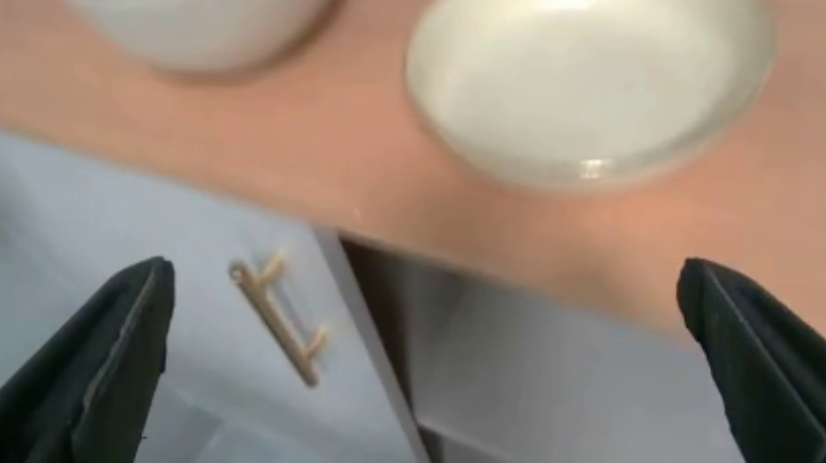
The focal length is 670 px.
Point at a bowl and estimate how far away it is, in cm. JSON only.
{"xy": [594, 47], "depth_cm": 30.4}
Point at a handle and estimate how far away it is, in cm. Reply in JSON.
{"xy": [252, 282], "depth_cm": 39.8}
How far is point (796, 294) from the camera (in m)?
0.226
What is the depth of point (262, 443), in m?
1.092
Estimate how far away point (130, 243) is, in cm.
51.1
